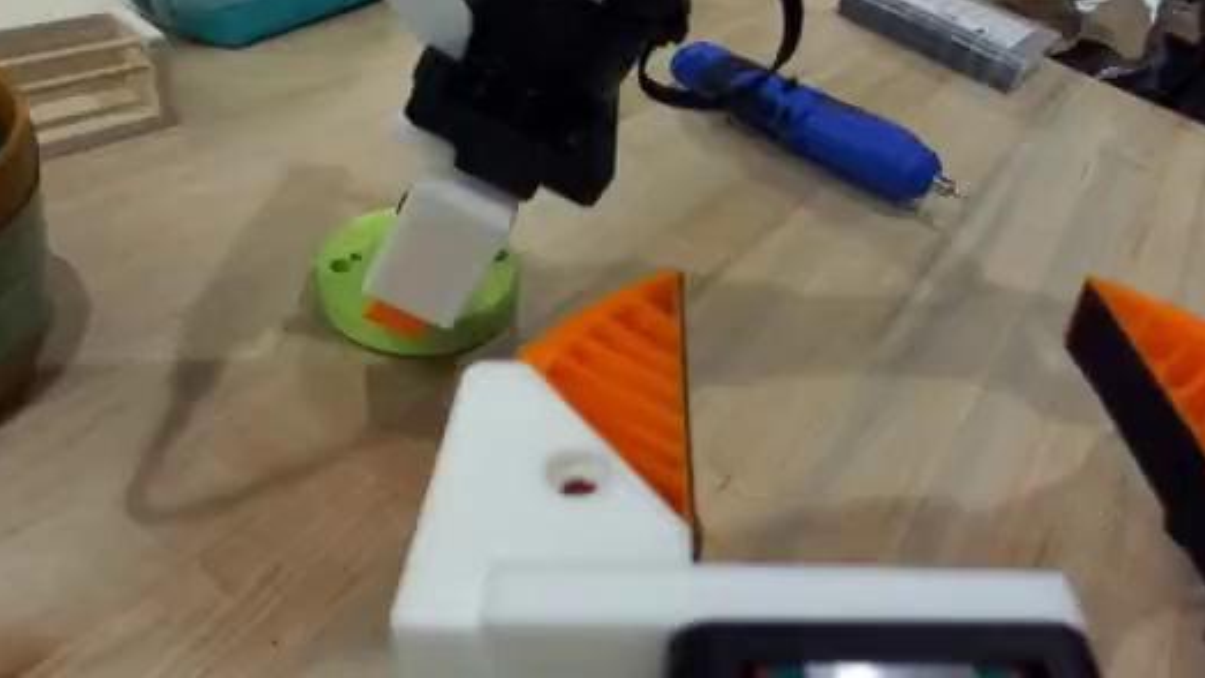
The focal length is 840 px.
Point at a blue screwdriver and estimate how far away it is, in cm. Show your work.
Location: (835, 134)
Edges: (676, 55), (955, 194)
Apparent span = sqrt((955 - 676)^2 + (194 - 55)^2) = 312 px
True span ≈ 22.0 cm
Distance = focal length * true span / apparent span = 840 * 22.0 / 312 = 59.2 cm
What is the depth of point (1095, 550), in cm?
37.1
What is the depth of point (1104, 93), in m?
0.837
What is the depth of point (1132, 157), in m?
0.722
